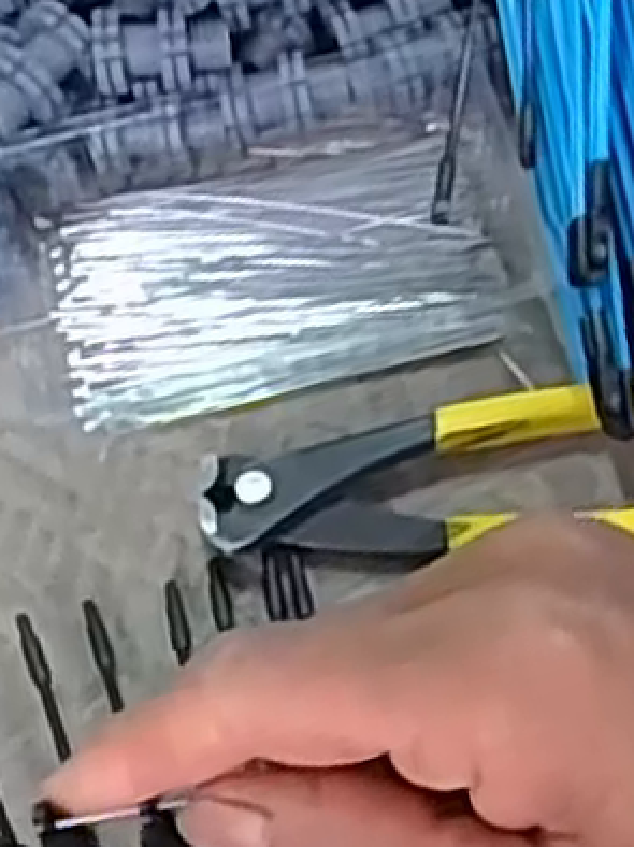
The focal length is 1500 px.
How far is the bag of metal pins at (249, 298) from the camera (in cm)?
43.3
